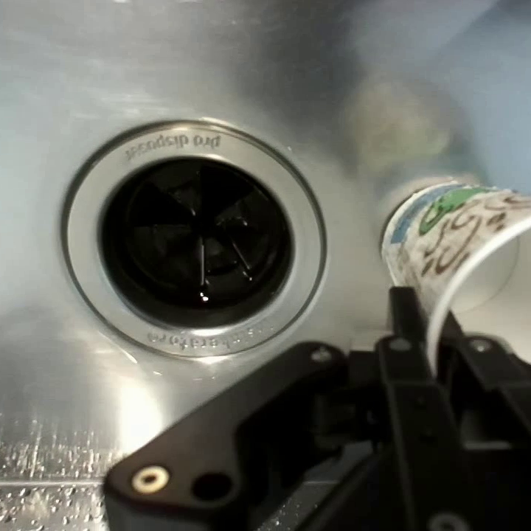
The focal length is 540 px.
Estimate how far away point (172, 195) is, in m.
0.261
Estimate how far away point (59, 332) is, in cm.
25.8
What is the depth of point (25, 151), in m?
0.220
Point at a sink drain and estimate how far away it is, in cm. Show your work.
Position in the image: (82, 251)
Opposite edges: (62, 239), (330, 239)
Span in pixels = 330 - 62 = 268 px
True span ≈ 11.9 cm
Depth = focal length * true span / span in pixels = 540 * 11.9 / 268 = 24.0 cm
